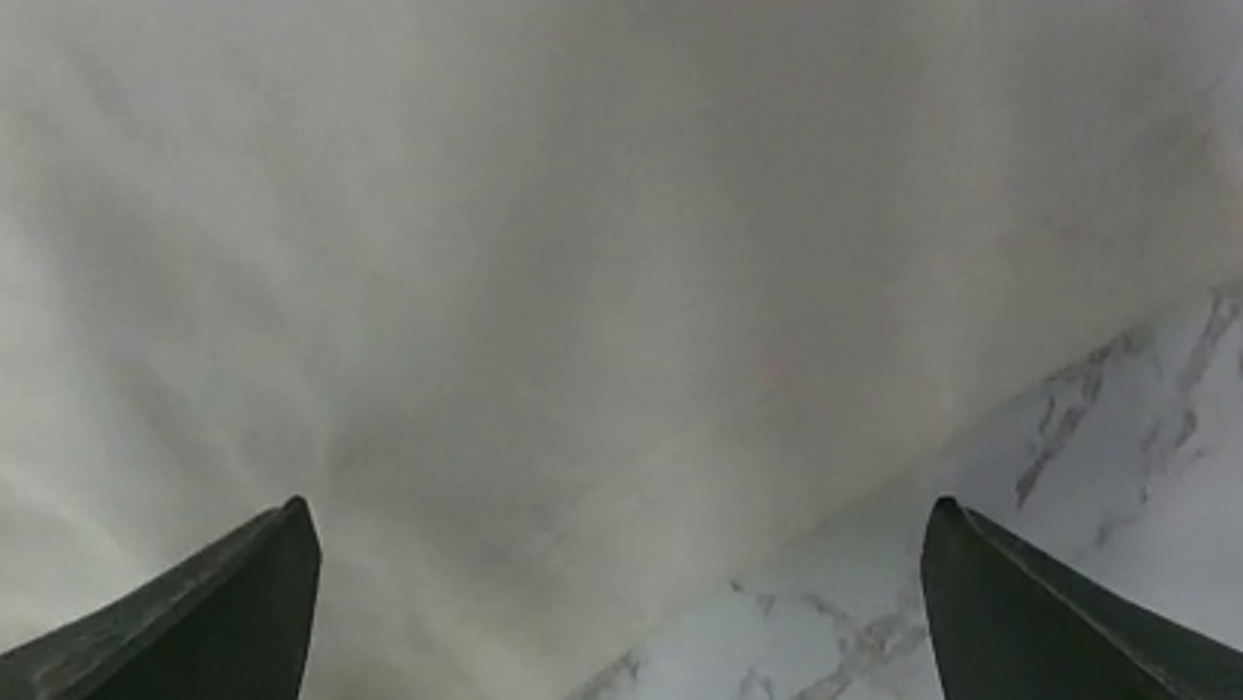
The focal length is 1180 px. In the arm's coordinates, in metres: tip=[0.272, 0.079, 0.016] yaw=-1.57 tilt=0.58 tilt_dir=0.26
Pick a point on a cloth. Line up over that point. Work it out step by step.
Cloth: at (532, 107)
Where the gripper would land: (626, 511)
Offset right in the picture ≈ -0.010 m
Offset up in the picture ≈ 0.052 m
Picture right, in the arm's axes = (cos(yaw), sin(yaw)) = (cos(-1.57), sin(-1.57)) = (0.001, -1.000)
Picture up, in the arm's axes = (-sin(yaw), cos(yaw)) = (1.000, 0.001)
Move = offset right * picture right + offset up * picture up = -0.010 * (0.001, -1.000) + 0.052 * (1.000, 0.001) = (0.052, 0.010) m
Goal = tip + move = (0.272, 0.079) + (0.052, 0.010) = (0.324, 0.089) m
Distance to move = sqrt(0.052^2 + 0.010^2) = 0.053 m
Lined up before the move (within 0.02 m)? 0.053 >= 0.02, so no
